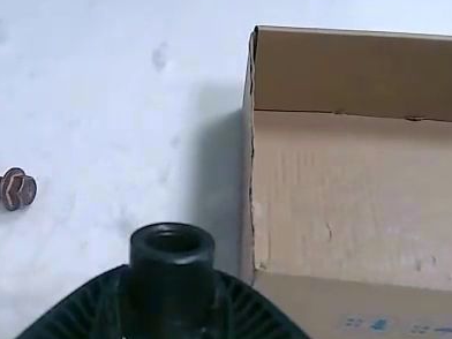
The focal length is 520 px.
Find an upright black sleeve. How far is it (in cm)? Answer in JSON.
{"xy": [168, 330], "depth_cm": 11.9}
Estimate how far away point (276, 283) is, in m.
0.163
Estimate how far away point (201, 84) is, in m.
0.299
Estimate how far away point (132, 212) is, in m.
0.238
